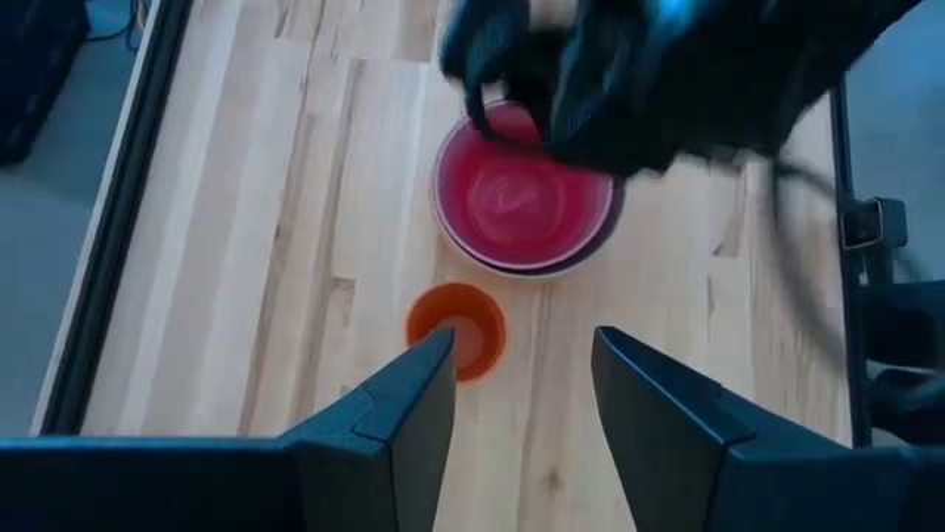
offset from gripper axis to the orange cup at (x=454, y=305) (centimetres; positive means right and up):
-3.0, -10.5
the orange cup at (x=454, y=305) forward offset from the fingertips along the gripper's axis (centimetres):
26.4
